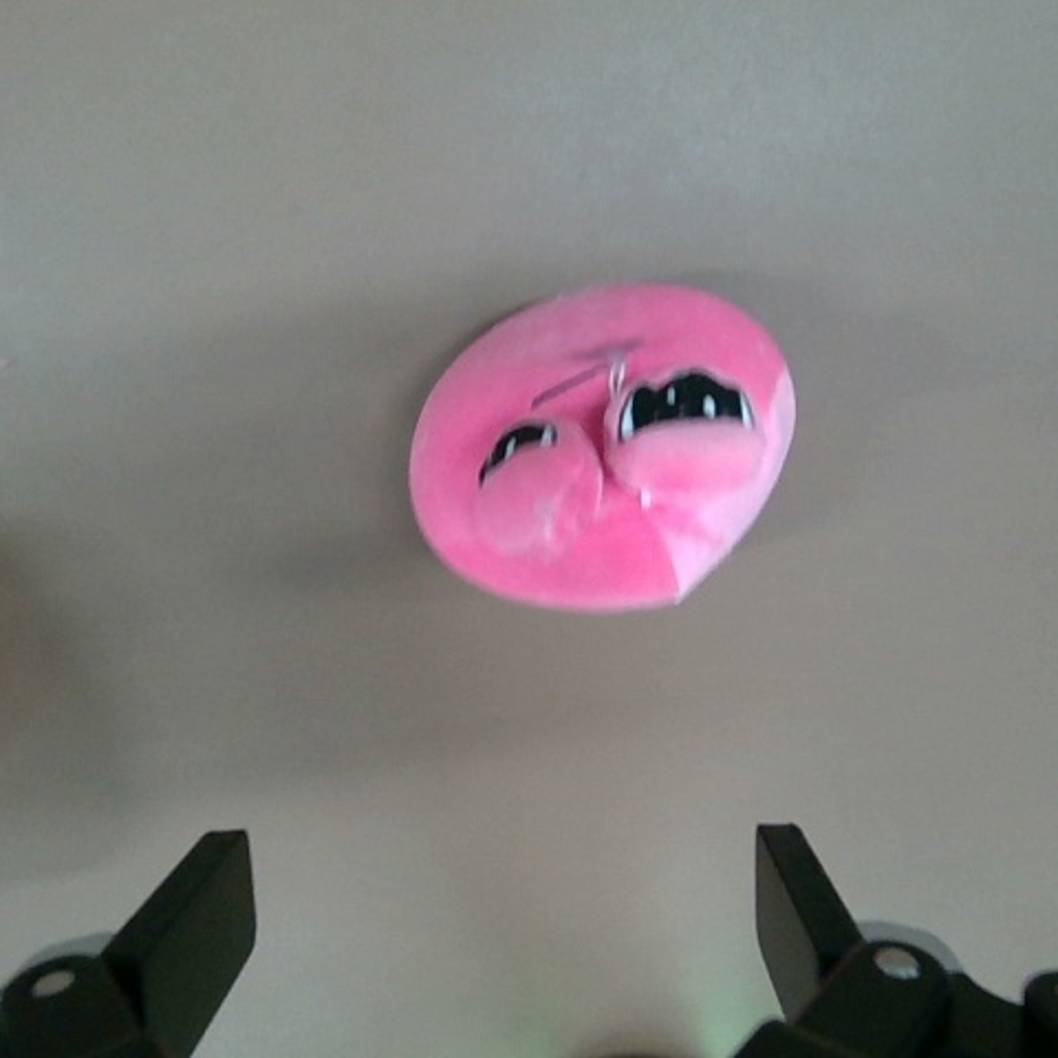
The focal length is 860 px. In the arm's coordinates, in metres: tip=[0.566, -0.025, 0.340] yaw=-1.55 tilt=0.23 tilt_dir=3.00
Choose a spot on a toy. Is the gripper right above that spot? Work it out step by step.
Toy: pixel (602, 472)
Spot straight below the gripper: (543, 559)
Gap right in the picture ~ 0.021 m
Gap up in the picture ~ 0.023 m
Picture right, in the arm's axes = (cos(yaw), sin(yaw)) = (cos(-1.55), sin(-1.55)) = (0.021, -1.000)
Picture up, in the arm's axes = (-sin(yaw), cos(yaw)) = (1.000, 0.021)
Move = gap right * picture right + gap up * picture up = 0.021 * (0.021, -1.000) + 0.023 * (1.000, 0.021) = (0.023, -0.021) m
Target = tip + move = (0.566, -0.025) + (0.023, -0.021) = (0.589, -0.046) m
Length of the move = sqrt(0.023**2 + (-0.021)**2) = 0.031 m
Lined up (within 0.02 m)? 0.031 >= 0.02, so no
